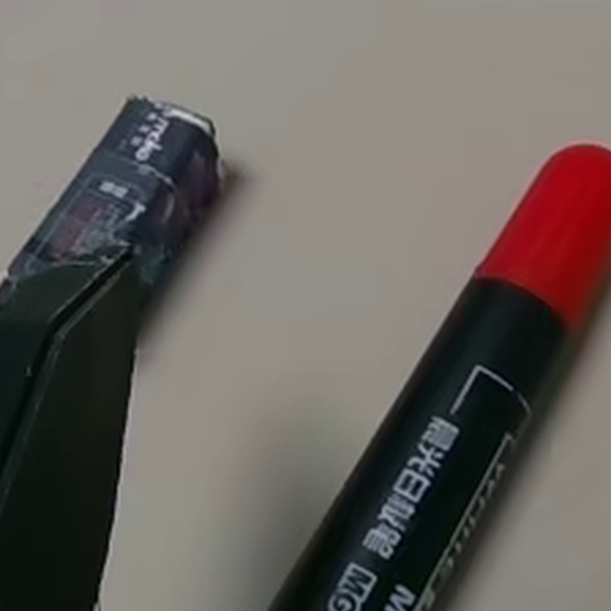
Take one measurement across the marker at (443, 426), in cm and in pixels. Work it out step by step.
Physical span ≈ 1.8 cm
Endpoints: (396, 398), (506, 464)
Span in the image = √((506 - 396)² + (464 - 398)²) = 128 px
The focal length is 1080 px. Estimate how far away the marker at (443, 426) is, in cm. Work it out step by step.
Depth = focal length · physical span / span in the image = 1080 · 1.8 / 128 = 15.2 cm
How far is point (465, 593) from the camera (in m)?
0.150
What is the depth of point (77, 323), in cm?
10.0
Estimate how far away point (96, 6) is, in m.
0.203
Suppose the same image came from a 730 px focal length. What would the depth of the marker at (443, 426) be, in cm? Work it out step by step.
Depth = focal length · physical span / span in the image = 730 · 1.8 / 128 = 10.3 cm
